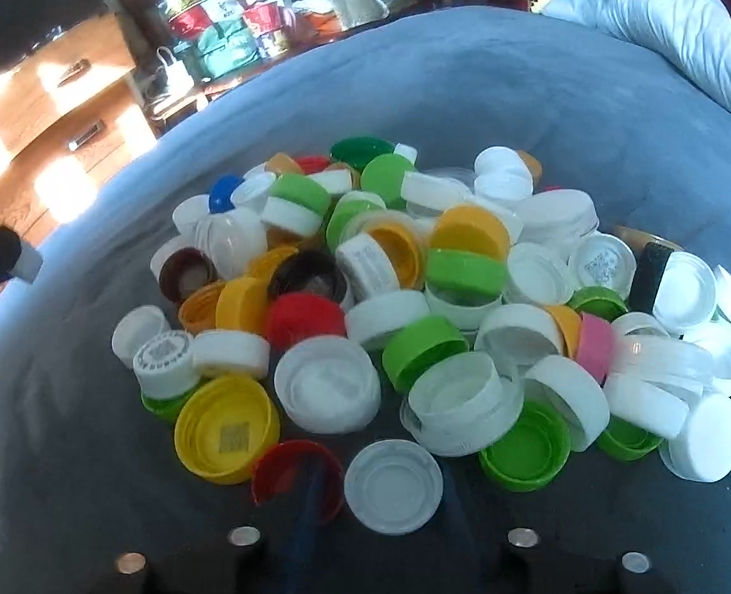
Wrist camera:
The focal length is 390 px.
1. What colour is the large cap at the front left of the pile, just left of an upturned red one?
Yellow
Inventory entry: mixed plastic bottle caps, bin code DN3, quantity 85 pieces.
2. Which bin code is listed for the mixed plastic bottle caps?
The bin code listed for the mixed plastic bottle caps is DN3.
3. What's nearer the camera in this picture, point x=154, y=275 or the white cap at pixel x=393, y=484? Answer in JSON.
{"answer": "white cap at pixel x=393, y=484"}
4. What's the distance to the red cap at pixel x=284, y=469 from the camera position, in millimetres? Answer in JSON.
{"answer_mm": 109}
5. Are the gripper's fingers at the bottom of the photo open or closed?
Open
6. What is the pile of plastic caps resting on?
The caps are resting on a dark blue-grey fabric surface that looks like a bed.
7. Order point x=457, y=409 and point x=332, y=243 by distance to the camera: which is closest? Answer in JSON.
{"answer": "point x=457, y=409"}
